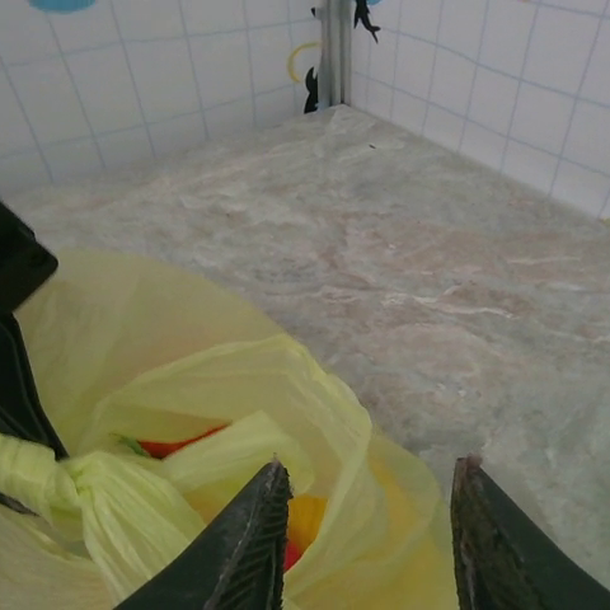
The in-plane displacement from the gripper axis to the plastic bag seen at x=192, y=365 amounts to 0.065 m left and 0.027 m down.
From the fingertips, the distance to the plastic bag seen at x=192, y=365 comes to 0.109 m.
